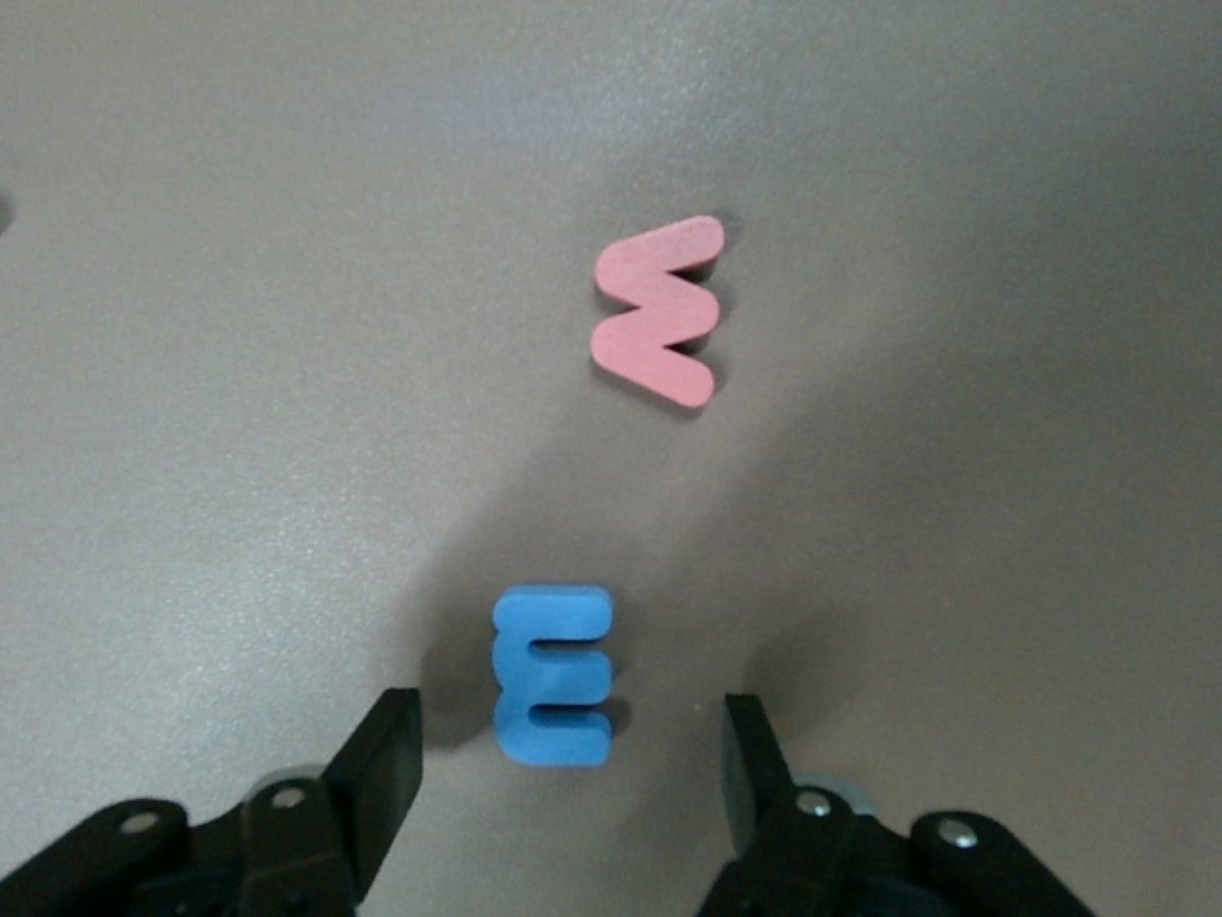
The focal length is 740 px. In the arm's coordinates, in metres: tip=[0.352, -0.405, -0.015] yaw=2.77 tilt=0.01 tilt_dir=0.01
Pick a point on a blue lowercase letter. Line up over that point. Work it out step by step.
Blue lowercase letter: at (554, 677)
Going straight down, the gripper lands at: (570, 746)
Offset right in the picture ≈ -0.003 m
Offset up in the picture ≈ 0.020 m
Picture right, in the arm's axes = (cos(yaw), sin(yaw)) = (cos(2.77), sin(2.77)) = (-0.932, 0.363)
Picture up, in the arm's axes = (-sin(yaw), cos(yaw)) = (-0.363, -0.932)
Move = offset right × picture right + offset up × picture up = -0.003 × (-0.932, 0.363) + 0.020 × (-0.363, -0.932) = (-0.004, -0.020) m
New position = tip + move = (0.352, -0.405) + (-0.004, -0.020) = (0.348, -0.425) m
Distance to move = √((-0.004)² + (-0.020)²) = 0.02040 m
Lined up before the move (within 0.02 m)? 0.02040 ≥ 0.02, so no
